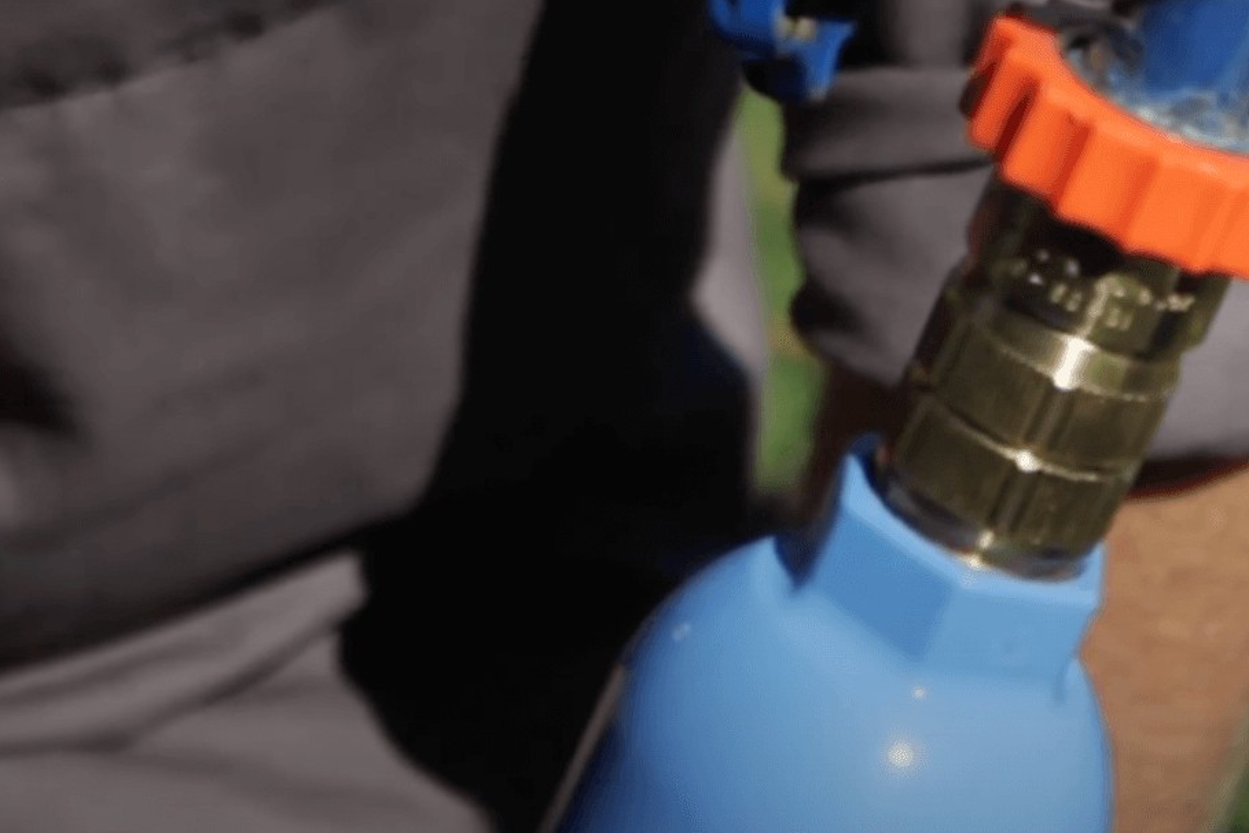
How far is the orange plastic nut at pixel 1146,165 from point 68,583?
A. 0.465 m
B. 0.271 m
B. 0.271 m
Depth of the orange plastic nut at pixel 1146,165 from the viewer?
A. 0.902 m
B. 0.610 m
B. 0.610 m
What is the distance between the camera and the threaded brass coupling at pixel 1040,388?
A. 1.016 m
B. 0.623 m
B. 0.623 m
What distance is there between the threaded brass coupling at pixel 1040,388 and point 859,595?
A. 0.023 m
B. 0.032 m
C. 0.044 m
C. 0.044 m
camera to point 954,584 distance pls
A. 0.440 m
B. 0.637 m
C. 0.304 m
B. 0.637 m
